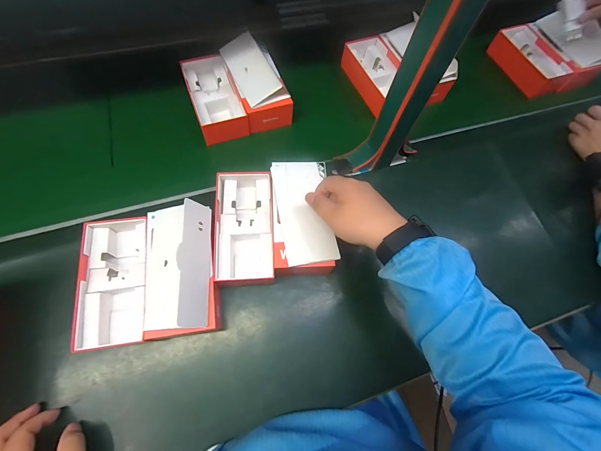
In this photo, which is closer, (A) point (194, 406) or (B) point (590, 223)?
(A) point (194, 406)

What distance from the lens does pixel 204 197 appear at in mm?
528

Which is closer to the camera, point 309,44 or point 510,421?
point 510,421

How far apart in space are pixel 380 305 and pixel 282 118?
1.310 ft

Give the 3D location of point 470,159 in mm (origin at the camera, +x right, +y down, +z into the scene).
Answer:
(346, -136, 587)

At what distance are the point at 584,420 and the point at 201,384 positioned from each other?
1.349 ft

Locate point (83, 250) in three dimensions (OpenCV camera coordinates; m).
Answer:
(-0.310, 0.035, 0.410)

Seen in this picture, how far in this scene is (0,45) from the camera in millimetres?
696

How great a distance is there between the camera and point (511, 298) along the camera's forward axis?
586 millimetres

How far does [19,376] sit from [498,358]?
1.970 ft

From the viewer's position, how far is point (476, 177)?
1.881ft

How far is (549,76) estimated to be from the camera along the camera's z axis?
0.68 m

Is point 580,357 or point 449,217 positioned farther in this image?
point 580,357

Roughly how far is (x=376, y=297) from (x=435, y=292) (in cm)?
17.8

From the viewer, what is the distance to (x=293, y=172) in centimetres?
46.8

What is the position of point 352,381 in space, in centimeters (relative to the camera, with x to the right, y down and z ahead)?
(7.5, 22.5, 41.3)

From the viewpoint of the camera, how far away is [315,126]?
64.5cm

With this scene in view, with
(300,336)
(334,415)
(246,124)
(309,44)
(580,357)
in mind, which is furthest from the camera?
(580,357)

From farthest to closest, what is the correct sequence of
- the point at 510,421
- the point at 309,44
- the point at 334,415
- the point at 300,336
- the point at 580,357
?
the point at 580,357 → the point at 309,44 → the point at 300,336 → the point at 334,415 → the point at 510,421

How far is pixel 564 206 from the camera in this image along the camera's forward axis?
24.33 inches

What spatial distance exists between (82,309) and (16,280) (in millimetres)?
161

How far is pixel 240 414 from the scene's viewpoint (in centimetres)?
39.5

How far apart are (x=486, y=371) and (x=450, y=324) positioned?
0.160ft
